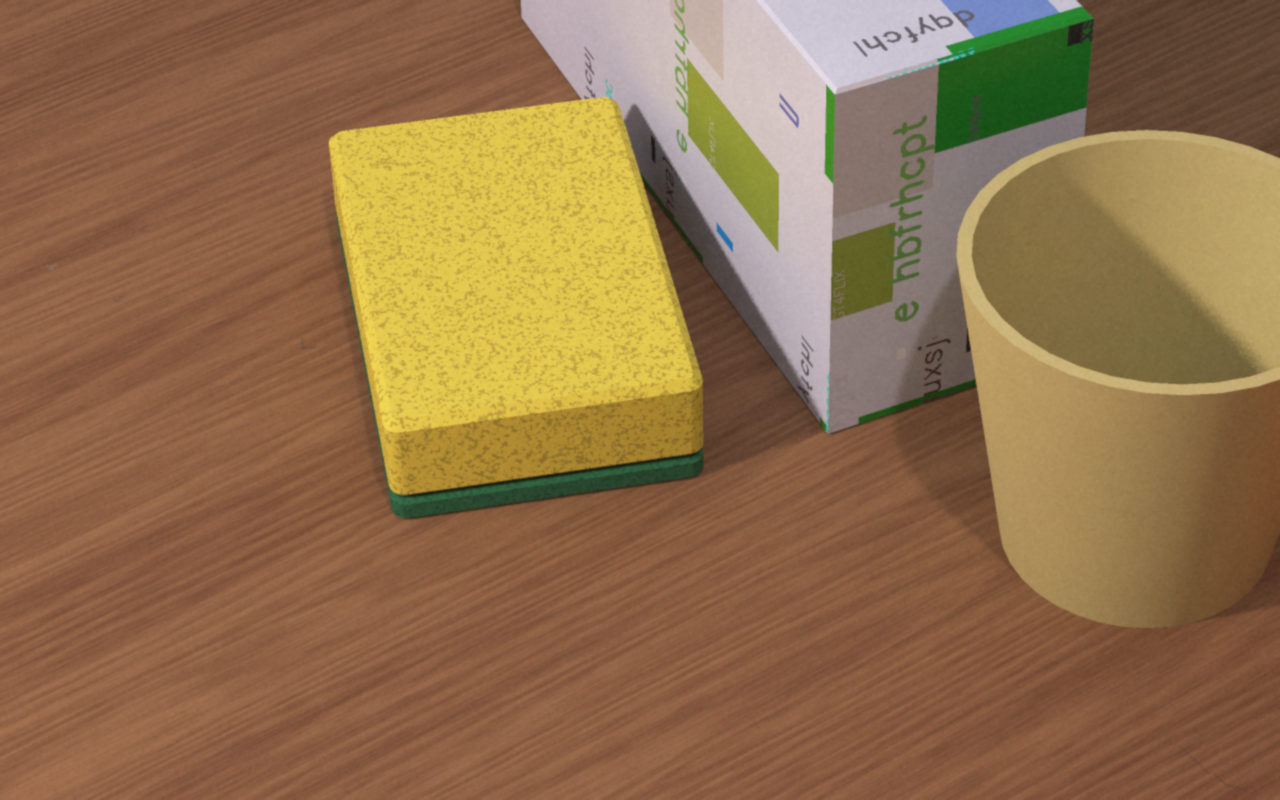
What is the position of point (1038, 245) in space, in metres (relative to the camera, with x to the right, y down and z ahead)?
(0.083, -0.032, 0.692)

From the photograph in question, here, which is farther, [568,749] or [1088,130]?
[1088,130]

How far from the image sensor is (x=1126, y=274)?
0.704 m

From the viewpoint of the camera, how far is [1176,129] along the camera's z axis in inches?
32.01

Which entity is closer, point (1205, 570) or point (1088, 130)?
point (1205, 570)

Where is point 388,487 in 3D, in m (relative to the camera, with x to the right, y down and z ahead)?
(-0.054, 0.019, 0.718)

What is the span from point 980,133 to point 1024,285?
0.033m

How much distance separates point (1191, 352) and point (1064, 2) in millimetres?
81

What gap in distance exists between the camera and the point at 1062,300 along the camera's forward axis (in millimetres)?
703

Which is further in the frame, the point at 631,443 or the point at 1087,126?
the point at 1087,126

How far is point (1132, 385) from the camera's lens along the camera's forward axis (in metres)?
0.630

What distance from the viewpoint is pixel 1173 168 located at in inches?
27.16

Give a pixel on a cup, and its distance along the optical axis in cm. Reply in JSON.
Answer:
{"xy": [1143, 305], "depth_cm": 70.8}

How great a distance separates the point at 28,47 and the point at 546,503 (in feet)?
0.718

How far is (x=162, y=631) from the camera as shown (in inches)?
27.31

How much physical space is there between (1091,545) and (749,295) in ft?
0.390

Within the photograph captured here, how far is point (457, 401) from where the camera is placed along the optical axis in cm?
70.3

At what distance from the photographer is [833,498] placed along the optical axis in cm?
71.9
